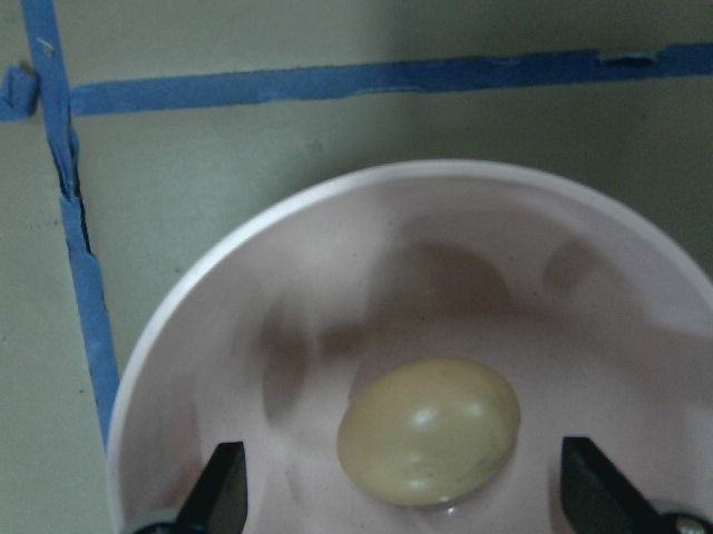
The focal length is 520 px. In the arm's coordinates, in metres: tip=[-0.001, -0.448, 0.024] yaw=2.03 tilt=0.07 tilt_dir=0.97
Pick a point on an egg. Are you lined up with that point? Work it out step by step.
Egg: at (429, 433)
Going straight down, the gripper lands at: (399, 453)
Offset right in the image: about 0.008 m
Offset up in the image: about 0.011 m
Image right, in the arm's axes = (cos(yaw), sin(yaw)) = (cos(2.03), sin(2.03)) = (-0.443, 0.896)
Image up, in the arm's axes = (-sin(yaw), cos(yaw)) = (-0.896, -0.443)
Move = offset right * image right + offset up * image up = 0.008 * (-0.443, 0.896) + 0.011 * (-0.896, -0.443) = (-0.013, 0.002) m
Goal = tip + move = (-0.001, -0.448) + (-0.013, 0.002) = (-0.014, -0.446) m
Length of the move = sqrt((-0.013)^2 + 0.002^2) = 0.013 m
Lined up (within 0.02 m)? 0.013 < 0.02, so yes
